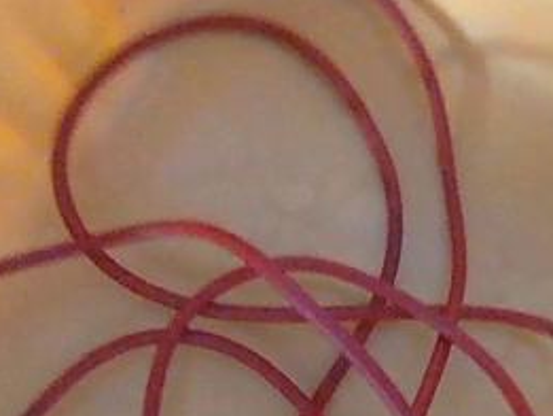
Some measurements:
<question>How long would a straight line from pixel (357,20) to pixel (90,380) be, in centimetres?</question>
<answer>9.7 centimetres</answer>
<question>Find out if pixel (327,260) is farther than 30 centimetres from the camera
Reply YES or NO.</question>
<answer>NO</answer>
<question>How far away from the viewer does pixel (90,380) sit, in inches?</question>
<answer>7.1 inches</answer>
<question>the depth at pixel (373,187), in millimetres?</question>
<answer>185 millimetres</answer>
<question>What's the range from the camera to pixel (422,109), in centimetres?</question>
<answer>18.8 centimetres</answer>
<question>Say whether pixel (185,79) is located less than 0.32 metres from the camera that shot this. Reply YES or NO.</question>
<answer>YES</answer>
